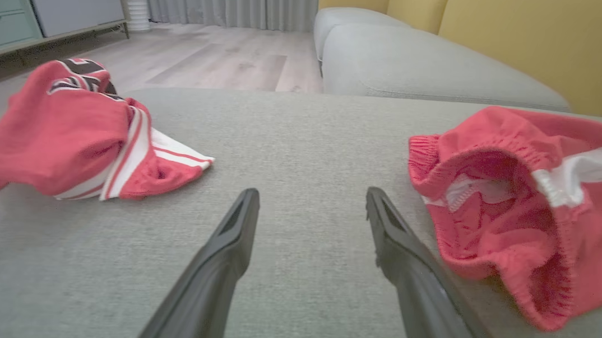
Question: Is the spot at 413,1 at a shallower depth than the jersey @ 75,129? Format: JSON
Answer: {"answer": false}

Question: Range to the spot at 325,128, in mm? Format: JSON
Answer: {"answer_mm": 304}

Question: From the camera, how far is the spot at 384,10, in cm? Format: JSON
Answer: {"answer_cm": 248.7}

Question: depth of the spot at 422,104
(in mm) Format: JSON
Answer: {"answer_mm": 393}

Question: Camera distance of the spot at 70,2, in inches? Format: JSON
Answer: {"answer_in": 73.0}

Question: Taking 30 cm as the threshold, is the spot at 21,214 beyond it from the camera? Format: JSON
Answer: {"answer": false}

